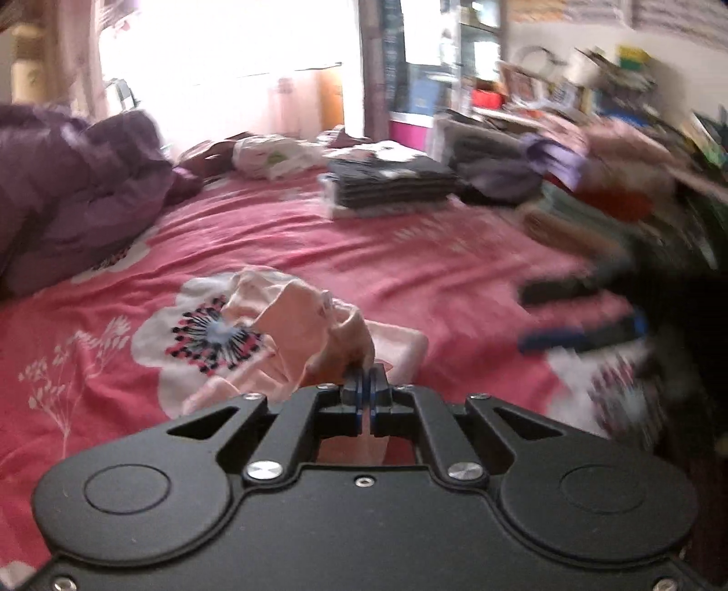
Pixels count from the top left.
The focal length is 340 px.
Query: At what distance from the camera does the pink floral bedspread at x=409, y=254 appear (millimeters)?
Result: Around 441 millimeters.
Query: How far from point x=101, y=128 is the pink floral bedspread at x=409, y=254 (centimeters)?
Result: Around 76.7 centimeters.
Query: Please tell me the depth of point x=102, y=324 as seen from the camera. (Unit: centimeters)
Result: Around 33.4 centimeters.
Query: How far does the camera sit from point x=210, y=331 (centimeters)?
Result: Around 32.9 centimeters.
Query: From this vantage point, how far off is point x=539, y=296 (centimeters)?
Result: Around 15.8 centimeters.
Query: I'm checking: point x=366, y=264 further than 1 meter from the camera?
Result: No.
